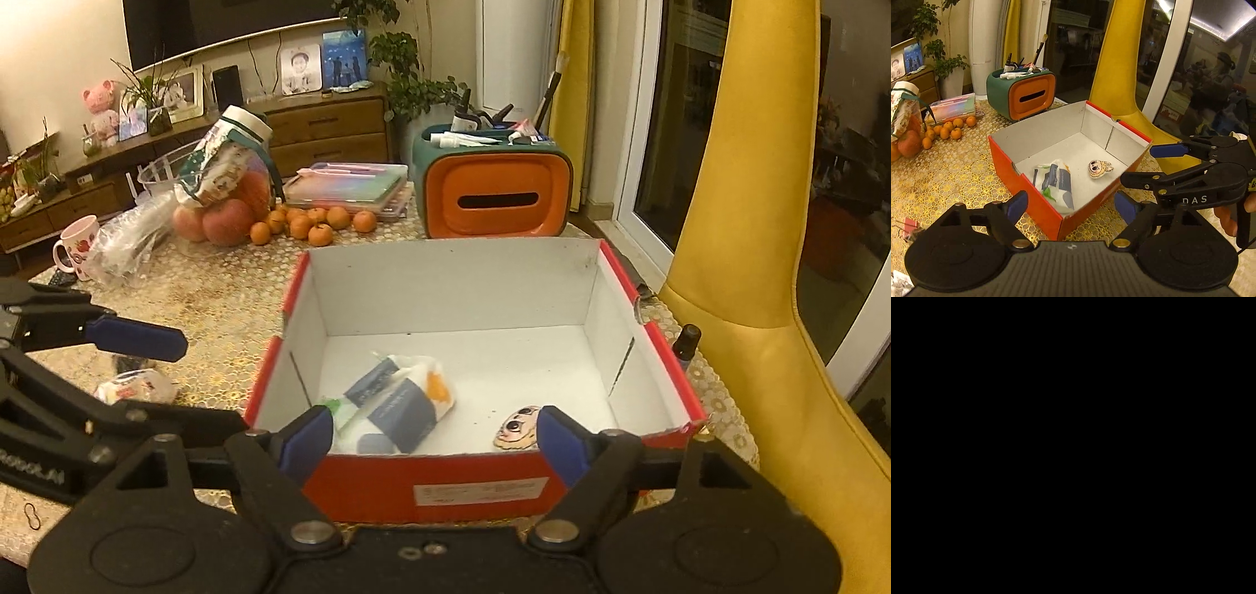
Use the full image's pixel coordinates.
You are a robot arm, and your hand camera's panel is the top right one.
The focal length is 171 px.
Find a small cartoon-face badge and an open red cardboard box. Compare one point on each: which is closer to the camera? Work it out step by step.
Small cartoon-face badge: pixel (1100, 169), depth ~ 38.1 cm
Open red cardboard box: pixel (1032, 194), depth ~ 23.3 cm
Comparison: 23.3 < 38.1
Closer to the camera: open red cardboard box
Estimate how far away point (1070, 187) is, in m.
0.327
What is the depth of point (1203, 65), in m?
0.768
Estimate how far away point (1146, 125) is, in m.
0.636
